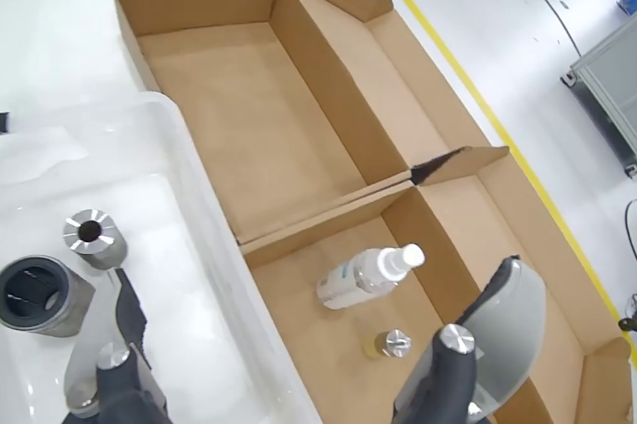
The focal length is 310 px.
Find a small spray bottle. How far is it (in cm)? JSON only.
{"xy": [365, 278], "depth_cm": 24.5}
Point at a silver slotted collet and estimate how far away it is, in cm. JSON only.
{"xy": [92, 235], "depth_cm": 25.4}
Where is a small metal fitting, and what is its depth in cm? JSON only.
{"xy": [391, 342], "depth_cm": 28.6}
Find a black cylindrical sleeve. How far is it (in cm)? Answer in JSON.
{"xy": [39, 300], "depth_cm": 23.4}
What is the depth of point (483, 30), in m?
1.94
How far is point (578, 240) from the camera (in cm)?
150.4
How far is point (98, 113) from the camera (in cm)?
23.1
